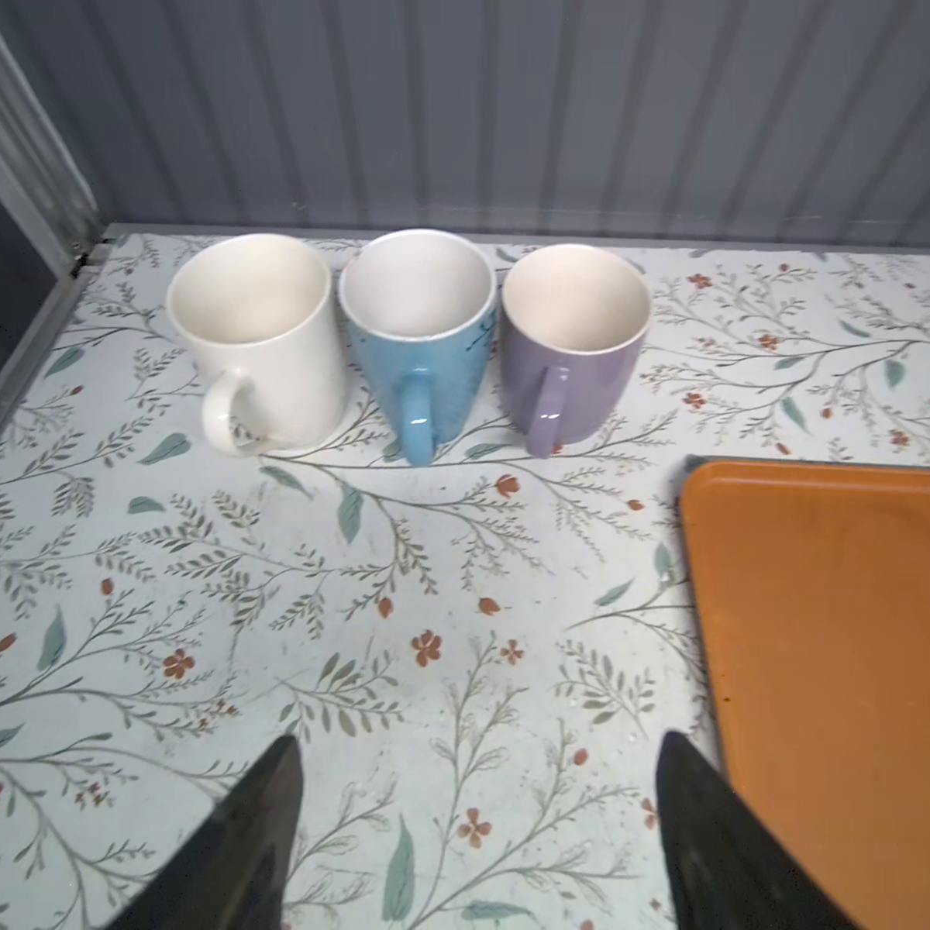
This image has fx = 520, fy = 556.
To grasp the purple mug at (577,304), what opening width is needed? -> about 7.5 centimeters
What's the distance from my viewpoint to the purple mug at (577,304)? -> about 33.7 centimeters
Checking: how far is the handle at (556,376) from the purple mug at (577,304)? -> about 8.1 centimeters
